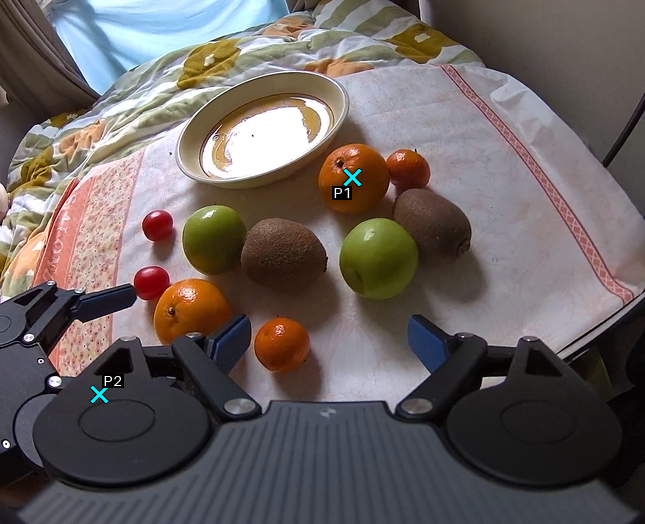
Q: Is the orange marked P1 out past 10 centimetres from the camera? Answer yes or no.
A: Yes
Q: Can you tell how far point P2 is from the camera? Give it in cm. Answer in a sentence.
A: I'd say 4.8 centimetres.
